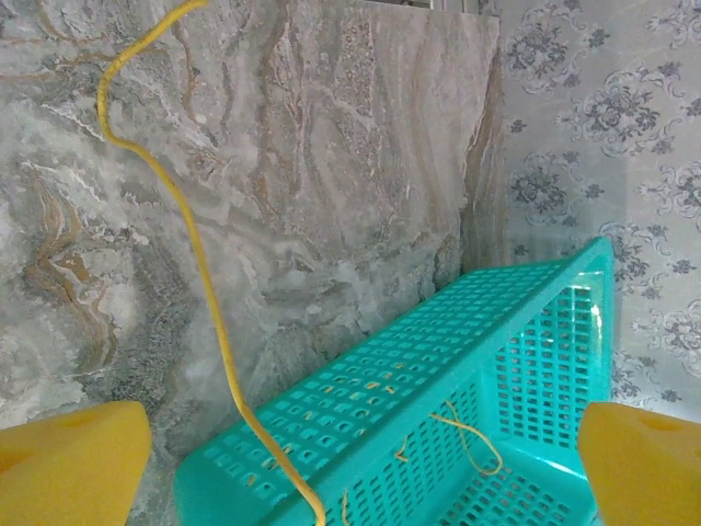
Operator: Estimate the distance between the camera and pixel <76, 199>. [inches] Leave out the unit.
Robot: 6.8
Operator: Estimate the distance between the camera and pixel <370, 491>. [inches] Leave out the unit.
Robot: 12.6
Operator: Estimate the distance between the camera and pixel <669, 342>. [inches] Leave out the unit.
Robot: 13.7
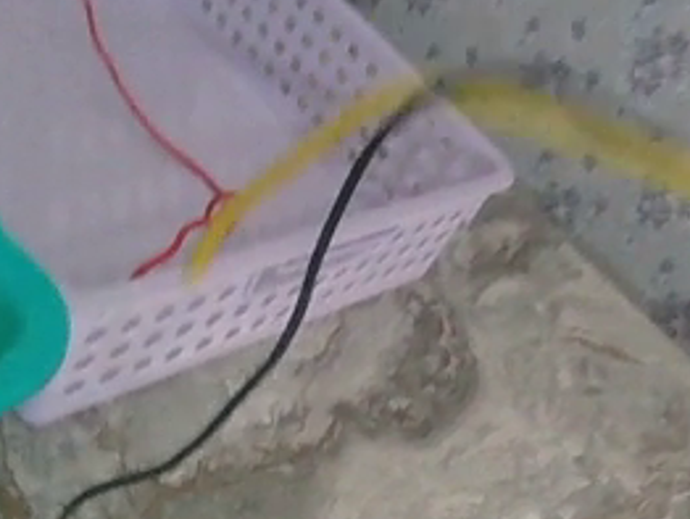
Operator: Estimate the distance between the camera and pixel <620, 169>. [inches] Leave out the unit.
Robot: 27.4
Operator: Estimate the distance between the camera and pixel <596, 280>. [inches] Leave out the unit.
Robot: 24.7
Operator: Estimate the distance between the camera and pixel <69, 467>. [inches] Leave out the unit.
Robot: 15.5
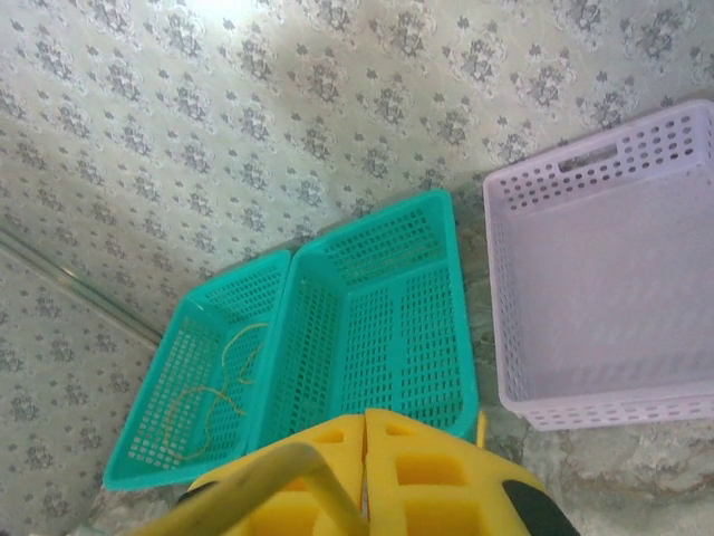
Operator: Estimate the distance between the camera and pixel <203, 140>. [inches] Leave out the unit.
Robot: 24.1
Operator: Estimate the distance between the camera and pixel <170, 65>. [inches] Leave out the unit.
Robot: 21.2
Operator: Estimate the distance between the camera and pixel <402, 285>. [inches] Leave out the unit.
Robot: 26.1
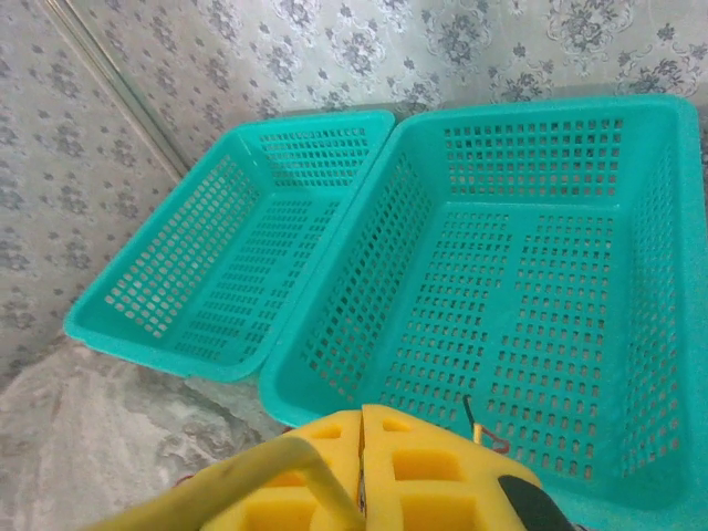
Operator: Estimate the distance between the camera and pixel <84, 308>. [inches] Leave out the unit.
Robot: 17.4
Operator: Estimate the distance between the camera and pixel <188, 472>. [inches] Leave out the unit.
Robot: 15.6
Operator: Estimate the distance between the camera and pixel <519, 363>. [inches] Leave out the unit.
Robot: 14.0
